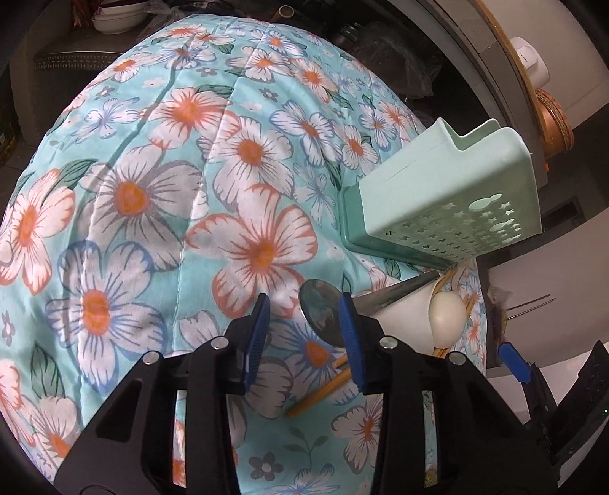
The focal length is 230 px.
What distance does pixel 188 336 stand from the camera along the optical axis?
0.088 metres

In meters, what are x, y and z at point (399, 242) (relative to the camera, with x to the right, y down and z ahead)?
(0.074, 0.000, 0.176)

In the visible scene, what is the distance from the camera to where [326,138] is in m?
0.188

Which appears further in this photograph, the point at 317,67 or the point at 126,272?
the point at 317,67

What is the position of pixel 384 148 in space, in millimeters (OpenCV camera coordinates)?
(95, -114, 256)

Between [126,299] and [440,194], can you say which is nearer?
[126,299]

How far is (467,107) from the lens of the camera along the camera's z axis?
572 millimetres

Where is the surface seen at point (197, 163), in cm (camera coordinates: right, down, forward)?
(-5.7, -4.1, 10.9)

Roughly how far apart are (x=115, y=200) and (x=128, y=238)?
19mm

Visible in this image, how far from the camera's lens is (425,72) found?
1.231 ft

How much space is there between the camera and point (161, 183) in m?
0.095

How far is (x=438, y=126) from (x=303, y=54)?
0.210 metres

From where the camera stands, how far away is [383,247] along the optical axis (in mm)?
183

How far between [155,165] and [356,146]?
18.4 cm

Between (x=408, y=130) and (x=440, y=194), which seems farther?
(x=408, y=130)

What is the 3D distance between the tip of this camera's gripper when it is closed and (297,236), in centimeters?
3.8

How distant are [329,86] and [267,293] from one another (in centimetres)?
24.0

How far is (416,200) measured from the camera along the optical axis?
0.126 m

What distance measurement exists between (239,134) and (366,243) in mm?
118

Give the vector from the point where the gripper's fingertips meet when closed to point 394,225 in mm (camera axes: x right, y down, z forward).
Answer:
(59, -46, 18)

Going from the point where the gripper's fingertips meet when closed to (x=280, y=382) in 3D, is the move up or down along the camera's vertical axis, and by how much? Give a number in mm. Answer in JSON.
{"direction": "down", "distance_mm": 37}

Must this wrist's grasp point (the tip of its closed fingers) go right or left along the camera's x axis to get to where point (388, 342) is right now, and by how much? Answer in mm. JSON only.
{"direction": "right", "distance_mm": 30}

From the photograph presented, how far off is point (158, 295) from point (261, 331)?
49 millimetres

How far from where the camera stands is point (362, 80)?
27.6cm

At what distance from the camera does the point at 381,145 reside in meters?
0.253

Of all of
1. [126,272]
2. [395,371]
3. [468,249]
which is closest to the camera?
[395,371]

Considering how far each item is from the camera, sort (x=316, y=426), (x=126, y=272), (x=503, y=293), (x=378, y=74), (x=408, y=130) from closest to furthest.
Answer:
(x=126, y=272) → (x=316, y=426) → (x=408, y=130) → (x=378, y=74) → (x=503, y=293)
